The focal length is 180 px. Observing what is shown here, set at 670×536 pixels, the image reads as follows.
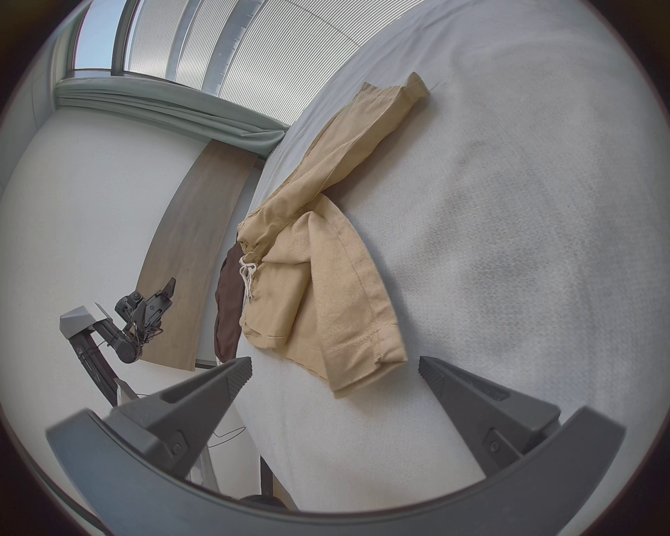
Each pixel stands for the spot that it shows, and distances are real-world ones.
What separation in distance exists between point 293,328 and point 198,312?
894 millimetres

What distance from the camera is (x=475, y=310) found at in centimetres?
7.1

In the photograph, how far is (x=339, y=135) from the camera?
238mm

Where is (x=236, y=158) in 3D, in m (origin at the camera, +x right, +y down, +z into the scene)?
(-0.715, -0.809, 1.107)

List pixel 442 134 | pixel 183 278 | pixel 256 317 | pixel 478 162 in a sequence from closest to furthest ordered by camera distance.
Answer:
1. pixel 478 162
2. pixel 442 134
3. pixel 256 317
4. pixel 183 278

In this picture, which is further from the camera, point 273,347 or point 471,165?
point 273,347

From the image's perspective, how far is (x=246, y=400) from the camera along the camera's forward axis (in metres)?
0.289

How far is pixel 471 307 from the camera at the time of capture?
0.072 meters

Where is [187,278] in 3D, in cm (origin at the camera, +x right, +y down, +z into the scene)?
(-77.4, 5.1, 79.8)

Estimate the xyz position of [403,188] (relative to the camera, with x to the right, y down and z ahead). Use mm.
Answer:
(53, -61, 126)

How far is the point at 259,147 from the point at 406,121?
1303 millimetres

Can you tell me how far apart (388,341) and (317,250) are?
8.8cm

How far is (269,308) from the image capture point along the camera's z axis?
0.271 m

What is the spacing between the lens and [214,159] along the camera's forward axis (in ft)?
3.297

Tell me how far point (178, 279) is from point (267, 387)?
899 millimetres

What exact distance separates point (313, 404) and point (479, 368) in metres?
0.143

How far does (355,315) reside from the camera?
0.354ft

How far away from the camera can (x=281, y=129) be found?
102.3cm

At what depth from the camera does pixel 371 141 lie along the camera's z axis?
5.54 inches

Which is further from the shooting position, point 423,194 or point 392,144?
point 392,144

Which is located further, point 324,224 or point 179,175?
point 179,175

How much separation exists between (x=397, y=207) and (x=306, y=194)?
111mm

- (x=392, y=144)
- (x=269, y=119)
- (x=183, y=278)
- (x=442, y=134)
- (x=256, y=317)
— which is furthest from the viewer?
(x=269, y=119)
